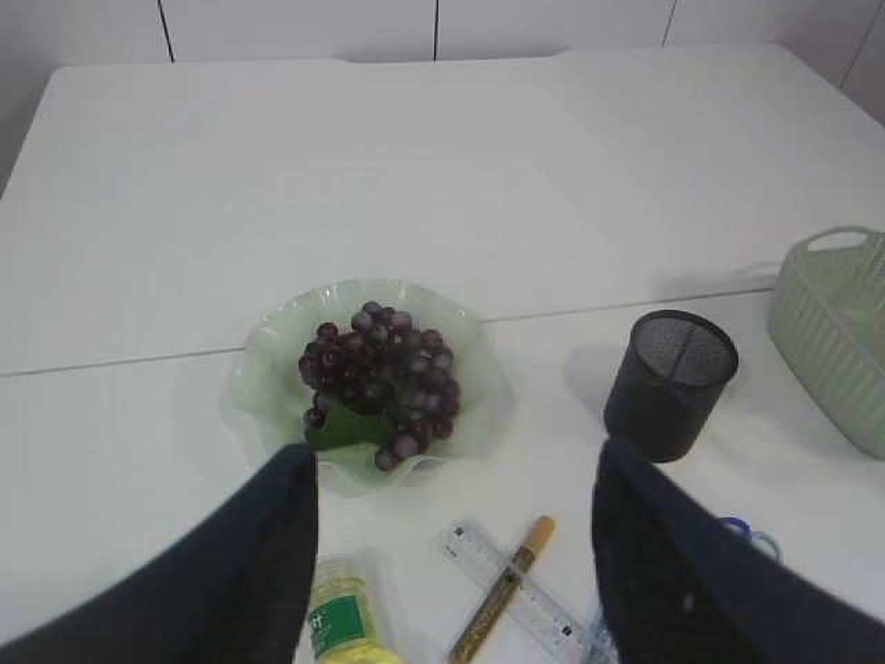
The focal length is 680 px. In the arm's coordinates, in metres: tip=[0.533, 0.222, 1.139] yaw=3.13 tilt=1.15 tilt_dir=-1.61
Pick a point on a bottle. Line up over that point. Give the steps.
Bottle: pixel (342, 625)
Spot straight below the gripper: below the image
Gap right in the image ≈ -0.039 m
Gap up in the image ≈ 0.097 m
Image right, in the arm's axes = (cos(yaw), sin(yaw)) = (cos(3.13), sin(3.13)) = (-1.000, 0.012)
Image up, in the arm's axes = (-sin(yaw), cos(yaw)) = (-0.012, -1.000)
Move = gap right × image right + gap up × image up = -0.039 × (-1.000, 0.012) + 0.097 × (-0.012, -1.000) = (0.038, -0.097) m
Goal = tip + move = (0.533, 0.222) + (0.038, -0.097) = (0.571, 0.125) m
Distance to move = √(0.038² + (-0.097)²) = 0.104 m
Lined up before moving (within 0.02 m)? 0.104 ≥ 0.02, so no
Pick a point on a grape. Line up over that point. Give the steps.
Grape: pixel (385, 459)
Spot straight below the gripper: below the image
Gap right in the image ≈ -0.022 m
Gap up in the image ≈ 0.232 m
Image right, in the arm's axes = (cos(yaw), sin(yaw)) = (cos(3.13), sin(3.13)) = (-1.000, 0.012)
Image up, in the arm's axes = (-sin(yaw), cos(yaw)) = (-0.012, -1.000)
Move = gap right × image right + gap up × image up = -0.022 × (-1.000, 0.012) + 0.232 × (-0.012, -1.000) = (0.019, -0.232) m
Goal = tip + move = (0.533, 0.222) + (0.019, -0.232) = (0.552, -0.010) m
Distance to move = √(0.019² + (-0.232)²) = 0.233 m
Lined up before moving (within 0.02 m)? 0.233 ≥ 0.02, so no
